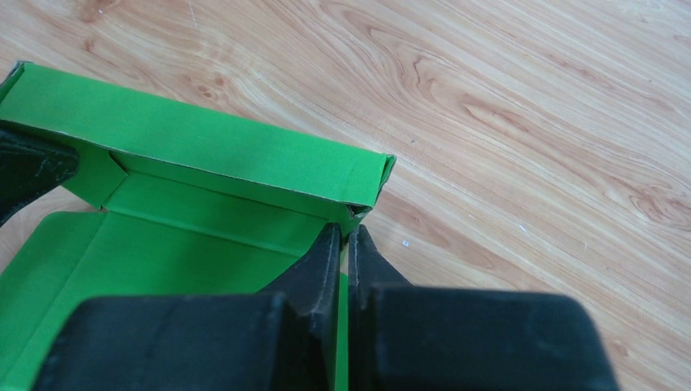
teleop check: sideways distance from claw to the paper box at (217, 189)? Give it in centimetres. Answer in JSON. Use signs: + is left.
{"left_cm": 5.9}
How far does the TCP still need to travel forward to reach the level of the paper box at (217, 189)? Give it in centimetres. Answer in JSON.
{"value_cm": 3.5}
